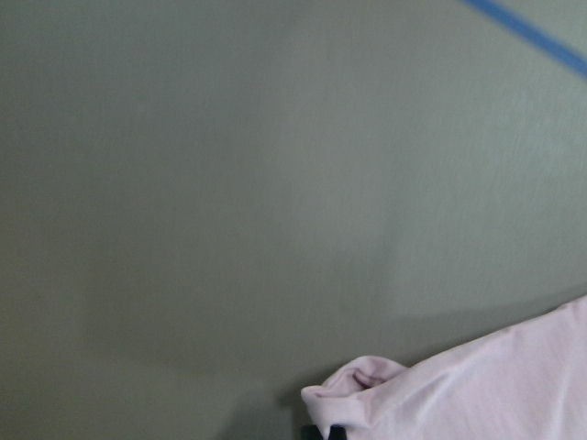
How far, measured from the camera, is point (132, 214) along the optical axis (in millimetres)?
190

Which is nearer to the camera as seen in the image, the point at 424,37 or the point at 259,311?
the point at 259,311

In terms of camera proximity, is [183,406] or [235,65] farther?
[235,65]

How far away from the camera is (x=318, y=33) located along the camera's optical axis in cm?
20.7

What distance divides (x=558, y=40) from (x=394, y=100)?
9.1 centimetres

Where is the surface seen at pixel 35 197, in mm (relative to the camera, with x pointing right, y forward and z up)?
(-114, 188, 11)

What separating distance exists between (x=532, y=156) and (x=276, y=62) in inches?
5.14

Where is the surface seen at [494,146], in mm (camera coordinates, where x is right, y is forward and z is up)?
(96, 203, 36)

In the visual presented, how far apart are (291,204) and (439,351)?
93 millimetres

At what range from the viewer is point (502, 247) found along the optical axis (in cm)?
19.7

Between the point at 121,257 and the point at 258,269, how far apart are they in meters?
0.06

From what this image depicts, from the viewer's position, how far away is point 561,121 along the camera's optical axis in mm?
207

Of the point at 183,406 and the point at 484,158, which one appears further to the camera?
the point at 484,158

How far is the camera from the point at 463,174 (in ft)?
0.66

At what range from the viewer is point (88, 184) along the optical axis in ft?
0.62

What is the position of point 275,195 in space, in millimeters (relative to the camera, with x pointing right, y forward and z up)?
(-8, 195, 12)

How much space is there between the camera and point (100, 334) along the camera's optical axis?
18.2 centimetres

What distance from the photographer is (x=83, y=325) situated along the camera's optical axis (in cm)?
18.2

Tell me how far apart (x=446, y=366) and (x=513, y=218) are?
0.07 metres

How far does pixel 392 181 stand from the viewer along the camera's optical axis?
0.651 ft

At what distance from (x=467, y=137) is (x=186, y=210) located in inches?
5.35
